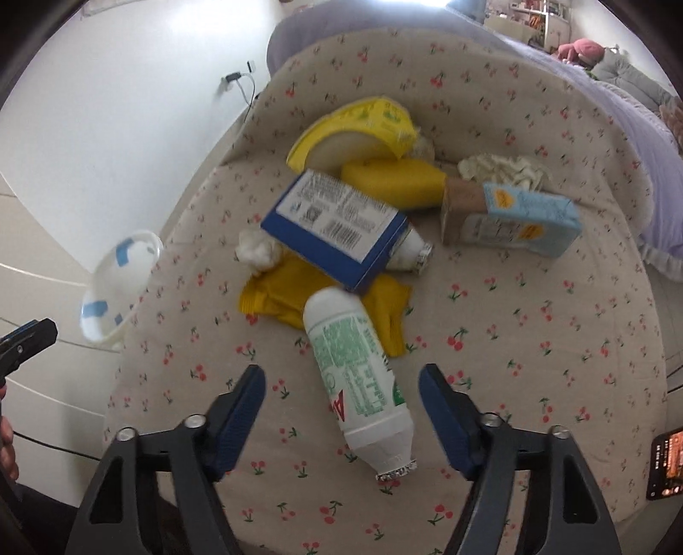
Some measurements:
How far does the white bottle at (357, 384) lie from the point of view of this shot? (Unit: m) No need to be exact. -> 0.13 m
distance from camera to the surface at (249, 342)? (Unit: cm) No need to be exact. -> 19 cm
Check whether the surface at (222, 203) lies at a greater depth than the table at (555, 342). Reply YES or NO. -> YES
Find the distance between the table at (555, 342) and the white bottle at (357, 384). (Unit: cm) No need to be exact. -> 16 cm
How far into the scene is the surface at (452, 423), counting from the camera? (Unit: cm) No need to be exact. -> 8 cm
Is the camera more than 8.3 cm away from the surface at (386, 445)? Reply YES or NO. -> YES
